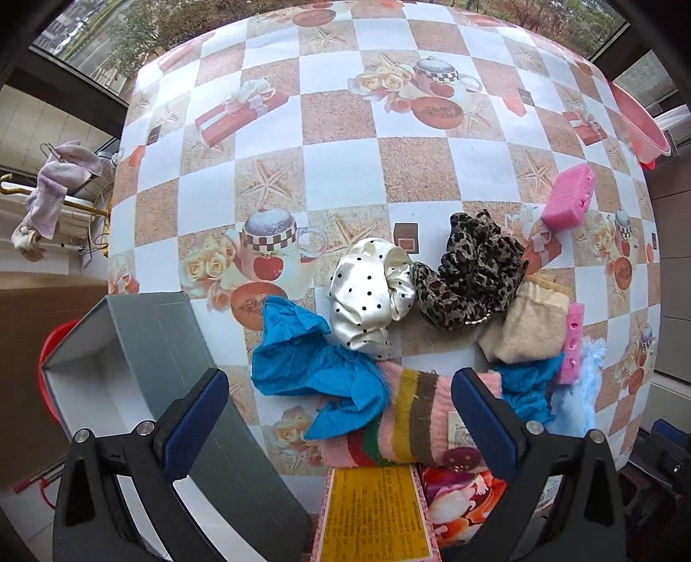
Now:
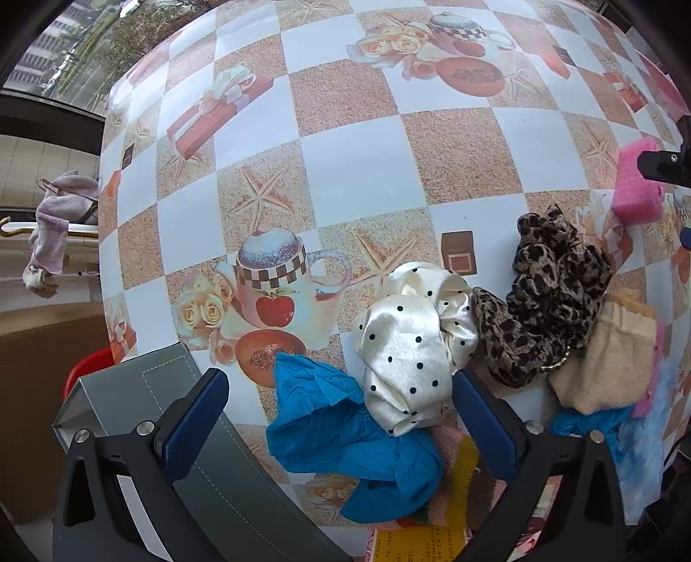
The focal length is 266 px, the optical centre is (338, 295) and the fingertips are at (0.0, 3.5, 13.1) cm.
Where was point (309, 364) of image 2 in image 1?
[290, 304]
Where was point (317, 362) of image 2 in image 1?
[296, 305]
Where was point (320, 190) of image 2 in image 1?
[312, 184]
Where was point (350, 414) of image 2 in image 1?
[317, 351]
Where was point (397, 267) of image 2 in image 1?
[360, 241]
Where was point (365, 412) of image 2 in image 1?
[329, 347]
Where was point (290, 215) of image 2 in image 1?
[288, 199]
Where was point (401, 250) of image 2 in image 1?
[365, 232]
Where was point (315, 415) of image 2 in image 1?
[291, 345]
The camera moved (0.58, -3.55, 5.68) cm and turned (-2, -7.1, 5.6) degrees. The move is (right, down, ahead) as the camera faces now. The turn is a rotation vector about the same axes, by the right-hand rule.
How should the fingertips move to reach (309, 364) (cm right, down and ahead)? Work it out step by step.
In image 1: (290, 304)
Lens distortion: small
Without the rotation = (290, 304) rotated by (2, 7.1, -5.6) degrees = (324, 298)
Disparity in y = 298 - 364 = -66 px
Pixels from centre = 298 - 295 = 3 px
Depth = (focal length * move down - pixels from centre * move ahead) / disparity = (266 * (-3.55) - 3 * 5.68) / (-66) = (-944.3 - 17.04) / (-66) = -961.34 / (-66) = 14.6 cm
Right of the camera: about -1.7 cm
Down from the camera: about 3.9 cm
Offset = (right, down, depth) - fingertips = (-1.7, 3.9, 14.6) - (0.0, 3.5, 13.1) = (-1.7, 0.4, 1.5) cm
If I closed now, would that point be between the fingertips? maybe
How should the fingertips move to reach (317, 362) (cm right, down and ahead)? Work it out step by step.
In image 1: (296, 305)
Lens distortion: small
Without the rotation = (296, 305) rotated by (2, 7.1, -5.6) degrees = (330, 298)
Disparity in y = 298 - 362 = -64 px
Pixels from centre = 298 - 295 = 3 px
Depth = (focal length * move down - pixels from centre * move ahead) / disparity = (266 * (-3.55) - 3 * 5.68) / (-64) = (-944.3 - 17.04) / (-64) = -961.34 / (-64) = 15.0 cm
Right of the camera = (x - centre x) * depth / focal length = (317 - 338) * 15.0 / 266 = -1.2 cm
Down from the camera = (y - centre y) * depth / focal length = (362 - 295) * 15.0 / 266 = 3.8 cm
Offset = (right, down, depth) - fingertips = (-1.2, 3.8, 15.0) - (0.0, 3.5, 13.1) = (-1.2, 0.3, 1.9) cm
If I closed now, would that point be between the fingertips? no
